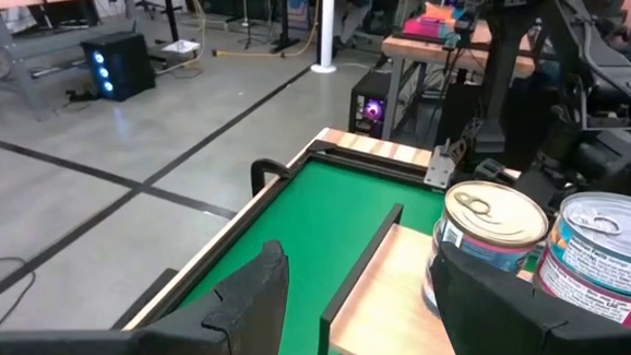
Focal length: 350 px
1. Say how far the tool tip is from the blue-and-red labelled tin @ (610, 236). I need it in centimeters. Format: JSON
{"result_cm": 22}
